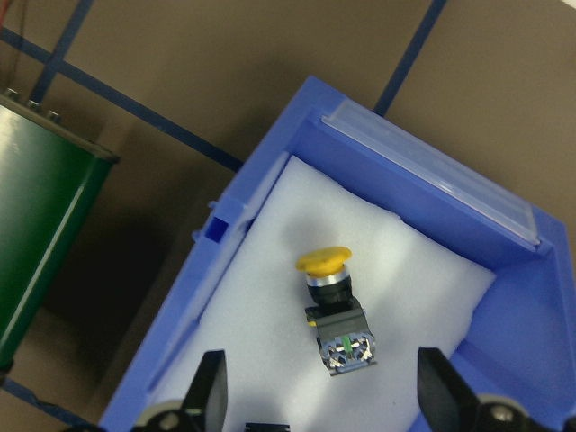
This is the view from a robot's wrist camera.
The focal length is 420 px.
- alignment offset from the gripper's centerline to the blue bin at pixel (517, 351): 13.2 centimetres right, 3.7 centimetres down
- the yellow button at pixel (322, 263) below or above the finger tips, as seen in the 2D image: above
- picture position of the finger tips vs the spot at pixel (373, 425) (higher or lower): higher
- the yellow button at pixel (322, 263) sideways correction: 1.0 centimetres right
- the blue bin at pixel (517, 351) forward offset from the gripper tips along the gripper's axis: 10.1 centimetres
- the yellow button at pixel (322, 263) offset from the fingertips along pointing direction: 12.9 centimetres
